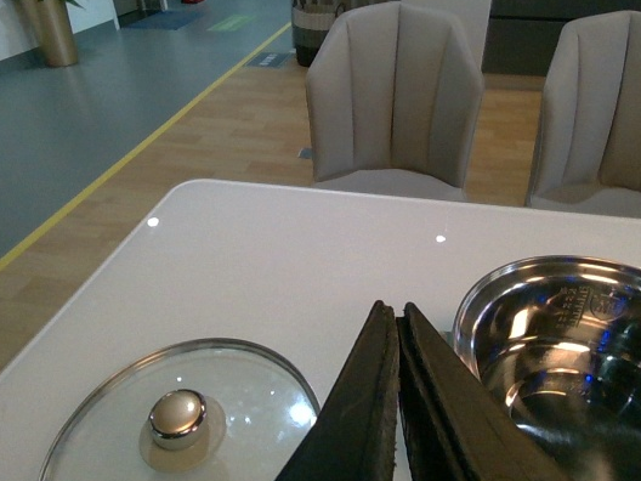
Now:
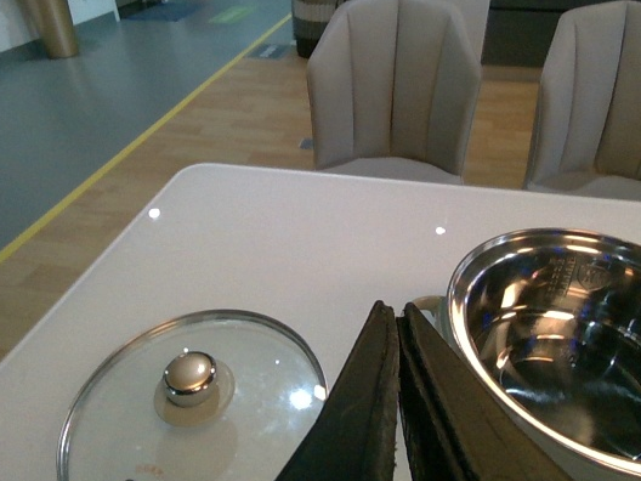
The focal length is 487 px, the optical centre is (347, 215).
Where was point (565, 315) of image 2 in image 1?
[578, 347]
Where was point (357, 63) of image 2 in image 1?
[357, 74]
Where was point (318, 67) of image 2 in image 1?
[317, 78]
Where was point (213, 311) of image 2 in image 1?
[205, 340]
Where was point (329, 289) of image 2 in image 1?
[328, 315]
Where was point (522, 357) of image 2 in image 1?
[532, 391]
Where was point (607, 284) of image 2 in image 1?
[623, 315]
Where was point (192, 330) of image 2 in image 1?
[182, 361]
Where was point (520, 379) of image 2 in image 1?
[530, 418]
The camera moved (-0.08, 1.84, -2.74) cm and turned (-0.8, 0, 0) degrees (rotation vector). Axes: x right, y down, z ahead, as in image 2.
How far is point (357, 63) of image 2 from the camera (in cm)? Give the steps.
Match in image 1: (357, 74)
Lens distortion: small
With the camera's turn undone = (357, 74) rotated by (0.8, 0, 0) degrees = (357, 67)
Shift in y = 67 − 63 = 4 px, too small to triangulate
Depth ≈ 138.6 cm
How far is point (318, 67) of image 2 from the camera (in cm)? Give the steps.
Match in image 1: (317, 78)
Lens distortion: small
With the camera's turn undone = (317, 78) rotated by (0.8, 0, 0) degrees = (317, 71)
Shift in y = 71 − 67 = 4 px, too small to triangulate
Depth ≈ 133.2 cm
